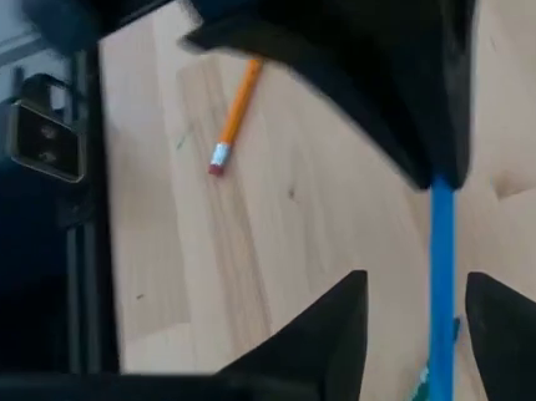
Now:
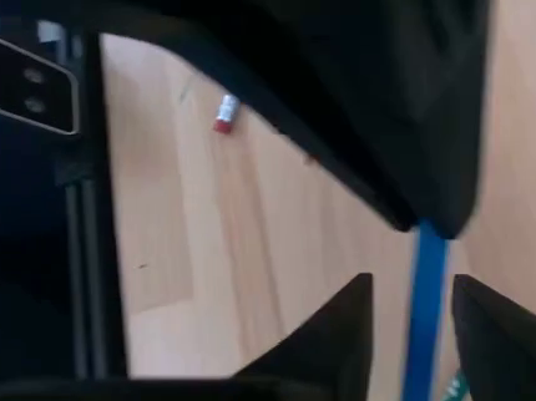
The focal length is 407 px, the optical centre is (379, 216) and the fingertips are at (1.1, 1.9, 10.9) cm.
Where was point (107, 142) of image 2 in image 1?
[108, 195]
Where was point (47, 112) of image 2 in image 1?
[57, 163]
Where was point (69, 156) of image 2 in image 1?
[72, 201]
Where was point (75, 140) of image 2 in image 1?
[80, 186]
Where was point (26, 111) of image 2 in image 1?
[40, 161]
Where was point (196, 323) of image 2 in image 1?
[190, 345]
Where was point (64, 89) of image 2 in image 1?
[72, 144]
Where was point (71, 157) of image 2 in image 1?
[74, 202]
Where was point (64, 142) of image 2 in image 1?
[68, 189]
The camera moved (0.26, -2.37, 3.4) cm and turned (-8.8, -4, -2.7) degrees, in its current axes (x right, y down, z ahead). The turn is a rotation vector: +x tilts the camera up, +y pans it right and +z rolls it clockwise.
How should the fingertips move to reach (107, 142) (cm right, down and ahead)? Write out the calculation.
In image 1: (108, 195)
Lens distortion: small
Without the rotation = (108, 195) rotated by (8.8, 4, 2.7) degrees = (145, 122)
Disparity in x = 145 − 107 = 38 px
Pixels from centre = 145 − 379 = -234 px
Depth = (focal length × move right − pixels from centre × move ahead) ÷ disparity = (407 × 0.26 − (-234) × 3.4) ÷ 38 = (105.82 − (-795.6)) ÷ 38 = 901.42 ÷ 38 = 23.7 cm
Right of the camera ≈ -16.0 cm
Down from the camera ≈ -4.4 cm
Offset = (right, down, depth) − fingertips = (-16.0, -4.4, 23.7) − (1.1, 1.9, 10.9) = (-17.1, -6.3, 12.8) cm
Is that point where the fingertips would close? no
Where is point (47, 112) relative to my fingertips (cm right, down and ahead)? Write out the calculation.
In image 1: (57, 163)
Lens distortion: small
Without the rotation = (57, 163) rotated by (8.8, 4, 2.7) degrees = (95, 88)
Disparity in x = 95 − 47 = 48 px
Pixels from centre = 95 − 379 = -284 px
Depth = (focal length × move right − pixels from centre × move ahead) ÷ disparity = (407 × 0.26 − (-284) × 3.4) ÷ 48 = (105.82 − (-965.6)) ÷ 48 = 1071.42 ÷ 48 = 22.3 cm
Right of the camera ≈ -18.4 cm
Down from the camera ≈ -5.8 cm
Offset = (right, down, depth) − fingertips = (-18.4, -5.8, 22.3) − (1.1, 1.9, 10.9) = (-19.5, -7.7, 11.4) cm
Is that point where the fingertips would close? no
